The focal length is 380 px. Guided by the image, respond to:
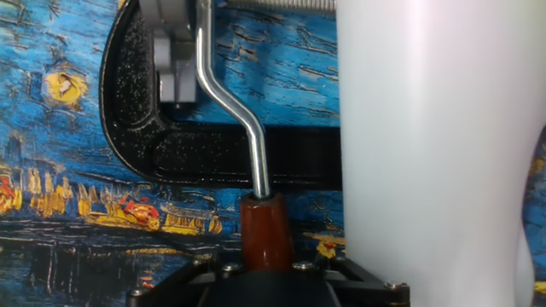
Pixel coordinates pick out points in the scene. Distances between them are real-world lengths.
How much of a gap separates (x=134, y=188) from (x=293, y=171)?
112 millimetres

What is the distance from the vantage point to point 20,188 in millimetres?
263

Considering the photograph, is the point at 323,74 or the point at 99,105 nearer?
the point at 99,105

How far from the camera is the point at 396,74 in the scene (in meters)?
0.163

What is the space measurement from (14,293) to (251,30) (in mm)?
246

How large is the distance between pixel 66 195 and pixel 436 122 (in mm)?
241

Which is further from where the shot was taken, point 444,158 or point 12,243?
point 12,243

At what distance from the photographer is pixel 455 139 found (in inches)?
6.22

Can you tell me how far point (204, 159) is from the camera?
0.869ft

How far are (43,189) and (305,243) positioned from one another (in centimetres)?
18.8

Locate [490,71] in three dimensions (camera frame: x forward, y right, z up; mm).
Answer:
(172, 95, 35)

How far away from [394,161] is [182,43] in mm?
141

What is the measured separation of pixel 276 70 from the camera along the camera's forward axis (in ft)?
0.906

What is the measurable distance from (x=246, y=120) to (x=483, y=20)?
0.438 feet

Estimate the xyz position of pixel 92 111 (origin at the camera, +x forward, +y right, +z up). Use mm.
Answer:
(265, -126, 26)

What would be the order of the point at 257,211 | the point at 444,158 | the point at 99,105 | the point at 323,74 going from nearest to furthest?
the point at 444,158, the point at 257,211, the point at 99,105, the point at 323,74

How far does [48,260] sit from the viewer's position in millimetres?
268

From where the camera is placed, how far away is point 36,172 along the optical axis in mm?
264

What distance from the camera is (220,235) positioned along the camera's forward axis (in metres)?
0.280

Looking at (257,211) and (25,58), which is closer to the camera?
(257,211)

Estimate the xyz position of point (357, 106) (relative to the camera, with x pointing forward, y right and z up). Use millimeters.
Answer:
(180, 38, 21)

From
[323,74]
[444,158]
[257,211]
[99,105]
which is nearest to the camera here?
[444,158]

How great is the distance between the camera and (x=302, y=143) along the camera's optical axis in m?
0.278
